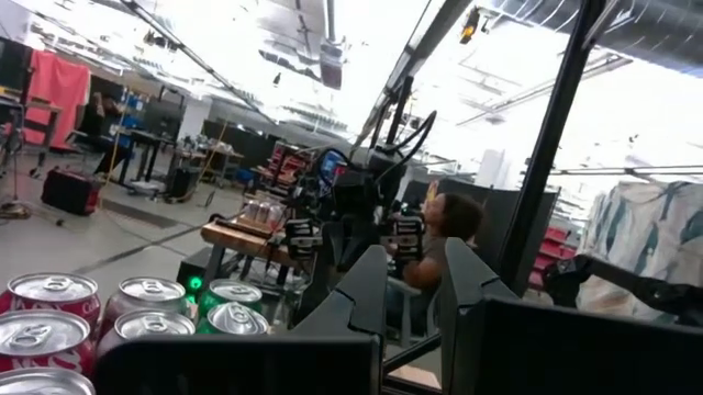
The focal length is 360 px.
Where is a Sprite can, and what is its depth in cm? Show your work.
Location: (225, 291)
Edges: (200, 300), (261, 293)
Size in the image = sqrt((261 - 200)^2 + (300 - 293)^2) = 61 px
Actual size ≈ 6.2 cm
Distance from the camera = focal length * actual size / size in the image = 360 * 6.2 / 61 = 36.6 cm
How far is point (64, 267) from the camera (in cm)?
267.0
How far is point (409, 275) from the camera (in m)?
2.224
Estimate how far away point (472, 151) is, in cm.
524.6
